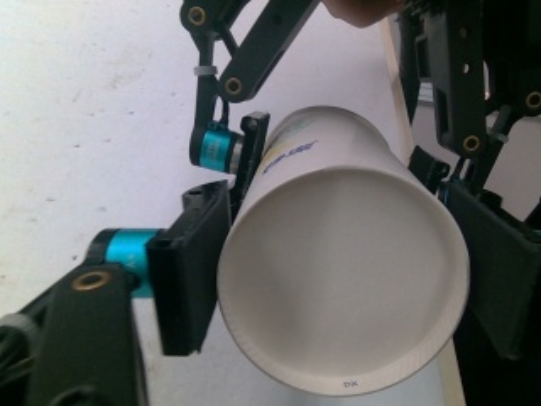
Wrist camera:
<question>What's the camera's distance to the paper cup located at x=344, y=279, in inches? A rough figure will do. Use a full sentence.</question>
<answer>From the viewpoint of this photo, the paper cup located at x=344, y=279 is 3 inches away.</answer>
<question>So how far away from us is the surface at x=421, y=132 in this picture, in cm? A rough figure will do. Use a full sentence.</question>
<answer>In this image, the depth of the surface at x=421, y=132 is roughly 98 centimeters.</answer>
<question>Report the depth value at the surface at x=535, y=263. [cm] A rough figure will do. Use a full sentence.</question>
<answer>The distance from the camera to the surface at x=535, y=263 is 6 centimeters.</answer>
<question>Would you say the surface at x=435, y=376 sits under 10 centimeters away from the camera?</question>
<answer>no</answer>
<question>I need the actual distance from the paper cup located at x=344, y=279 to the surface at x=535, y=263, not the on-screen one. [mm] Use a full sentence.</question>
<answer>The estimated distance from the surface at x=535, y=263 to the paper cup located at x=344, y=279 is 36 millimeters.</answer>
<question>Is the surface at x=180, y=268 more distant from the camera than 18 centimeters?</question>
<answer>no</answer>
